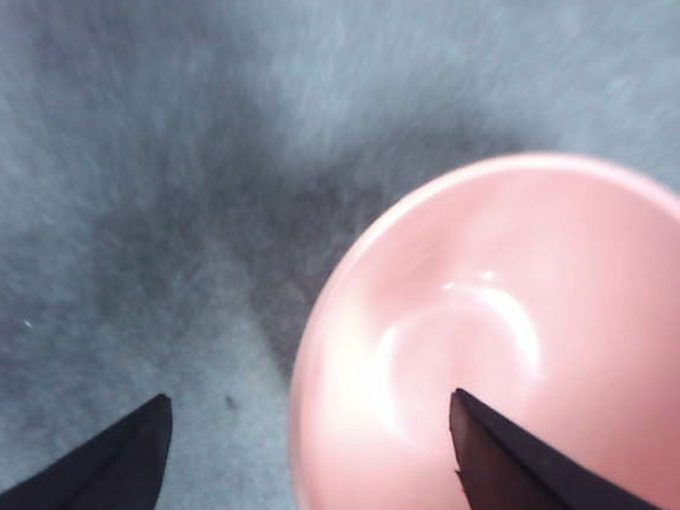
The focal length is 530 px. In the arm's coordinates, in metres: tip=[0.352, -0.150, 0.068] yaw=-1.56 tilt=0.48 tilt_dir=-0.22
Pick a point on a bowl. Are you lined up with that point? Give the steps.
Bowl: pixel (517, 283)
Where the gripper would land: (317, 407)
Offset right in the picture: about 0.065 m
Offset up in the picture: about 0.031 m
Picture right, in the arm's axes = (cos(yaw), sin(yaw)) = (cos(-1.56), sin(-1.56)) = (0.011, -1.000)
Picture up, in the arm's axes = (-sin(yaw), cos(yaw)) = (1.000, 0.011)
Move = offset right * picture right + offset up * picture up = 0.065 * (0.011, -1.000) + 0.031 * (1.000, 0.011) = (0.032, -0.065) m
Target = tip + move = (0.352, -0.150) + (0.032, -0.065) = (0.384, -0.215) m
Length of the move = sqrt(0.032^2 + (-0.065)^2) = 0.072 m
Lined up (within 0.02 m)? 0.072 >= 0.02, so no
